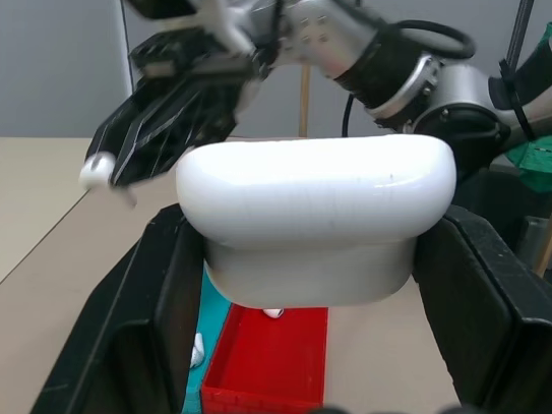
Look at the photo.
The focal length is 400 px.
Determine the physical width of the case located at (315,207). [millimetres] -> 48
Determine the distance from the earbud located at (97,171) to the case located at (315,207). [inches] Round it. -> 4
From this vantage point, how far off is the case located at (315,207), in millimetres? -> 73
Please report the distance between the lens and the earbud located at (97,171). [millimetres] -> 155
